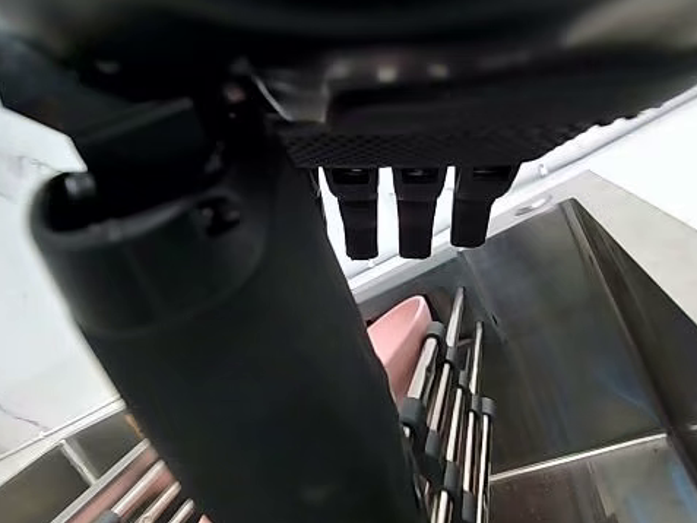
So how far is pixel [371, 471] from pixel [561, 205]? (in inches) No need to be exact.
~11 inches
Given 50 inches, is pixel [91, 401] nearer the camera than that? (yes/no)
yes
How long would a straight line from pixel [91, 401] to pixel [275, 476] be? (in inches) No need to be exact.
~32 inches
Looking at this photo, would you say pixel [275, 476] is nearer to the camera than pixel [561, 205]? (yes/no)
yes
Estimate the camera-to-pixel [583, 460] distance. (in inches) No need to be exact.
~13 inches
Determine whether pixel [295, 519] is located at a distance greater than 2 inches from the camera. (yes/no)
yes
